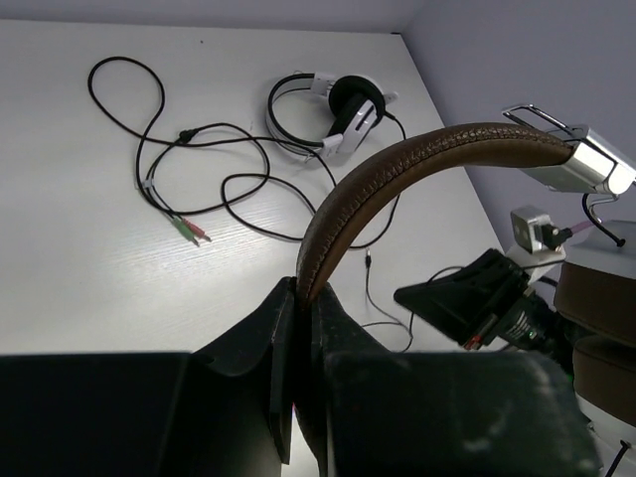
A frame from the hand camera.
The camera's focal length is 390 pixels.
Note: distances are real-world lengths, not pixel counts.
- Measure the spot at pixel (x=405, y=82) to the spot at pixel (x=367, y=45), straight line. Tell me briefly.
- Roughly 11.3 centimeters.
- Give me the range from the camera to the brown headband at (x=417, y=154). Tell me briefly.
- Estimated at 11.5 centimeters.
- How far is it from the spot at pixel (x=29, y=288) over to the brown headband at (x=417, y=154)? Answer in a sentence.
- The distance is about 46.6 centimeters.
- please estimate depth for the spot at pixel (x=212, y=276)
Answer in a sentence.
- It's 51.5 centimeters away.
- please estimate depth for the spot at pixel (x=29, y=288)
Tell me briefly.
- About 41.8 centimeters.
